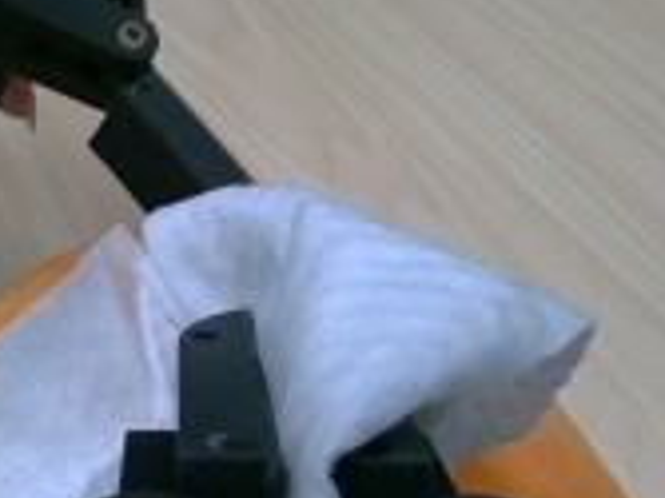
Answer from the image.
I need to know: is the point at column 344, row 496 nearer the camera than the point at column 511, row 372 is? yep
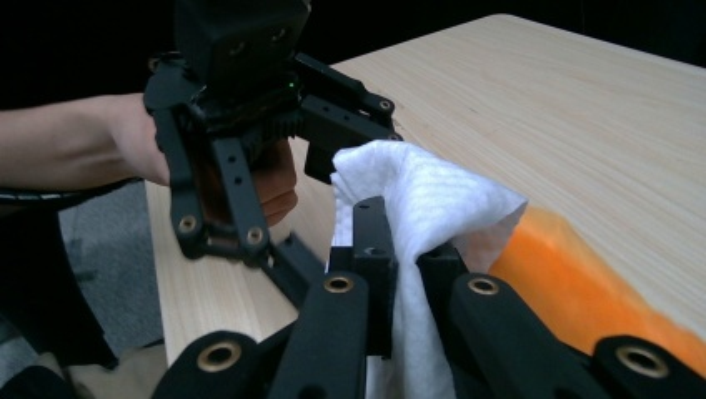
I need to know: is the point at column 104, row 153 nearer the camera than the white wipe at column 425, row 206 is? nope
